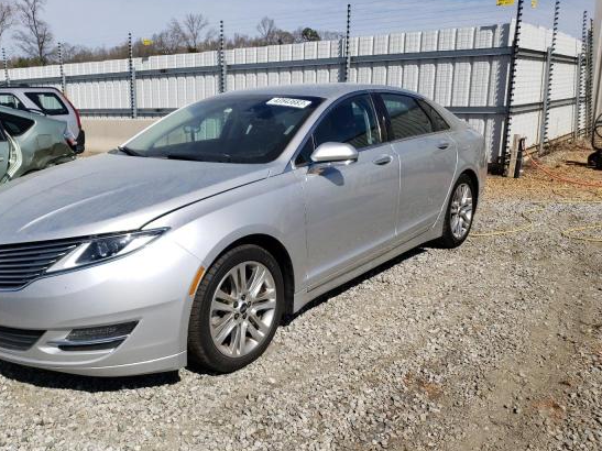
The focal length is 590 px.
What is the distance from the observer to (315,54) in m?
11.5

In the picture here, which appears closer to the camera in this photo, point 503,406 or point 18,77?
point 503,406

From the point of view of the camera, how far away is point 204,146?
13.1ft

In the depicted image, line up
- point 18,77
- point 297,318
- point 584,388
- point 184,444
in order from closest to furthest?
point 184,444 → point 584,388 → point 297,318 → point 18,77

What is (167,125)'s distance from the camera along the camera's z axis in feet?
15.0

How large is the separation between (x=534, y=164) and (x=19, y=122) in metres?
8.83

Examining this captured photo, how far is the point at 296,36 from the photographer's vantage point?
30863mm

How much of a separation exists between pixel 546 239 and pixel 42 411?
16.8 feet

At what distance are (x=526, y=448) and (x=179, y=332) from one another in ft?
5.63

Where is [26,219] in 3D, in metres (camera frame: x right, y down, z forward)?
(-1.41, -0.03, 3.02)

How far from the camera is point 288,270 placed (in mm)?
3571

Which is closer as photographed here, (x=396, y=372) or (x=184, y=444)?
(x=184, y=444)

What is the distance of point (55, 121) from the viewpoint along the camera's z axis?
6.80 meters

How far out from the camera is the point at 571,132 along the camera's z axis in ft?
47.9

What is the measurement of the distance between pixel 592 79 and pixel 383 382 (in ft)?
47.0

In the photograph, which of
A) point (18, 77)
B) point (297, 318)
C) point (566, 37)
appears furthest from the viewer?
point (18, 77)

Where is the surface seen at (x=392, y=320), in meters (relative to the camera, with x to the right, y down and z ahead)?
(0.63, 0.66, 4.13)

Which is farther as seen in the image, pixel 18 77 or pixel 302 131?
pixel 18 77

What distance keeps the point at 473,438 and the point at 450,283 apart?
7.24 feet

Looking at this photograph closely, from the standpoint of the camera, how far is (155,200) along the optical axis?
302 cm

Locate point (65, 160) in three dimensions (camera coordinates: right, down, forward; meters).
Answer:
(-2.72, -0.76, 6.80)

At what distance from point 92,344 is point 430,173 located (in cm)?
318

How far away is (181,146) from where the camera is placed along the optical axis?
13.5 feet
